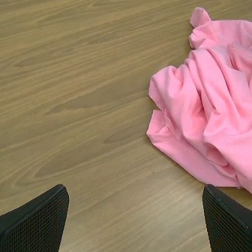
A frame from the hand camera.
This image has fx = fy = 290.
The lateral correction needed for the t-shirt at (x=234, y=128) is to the right.
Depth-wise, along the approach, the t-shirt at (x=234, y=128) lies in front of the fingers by 6.6 inches.
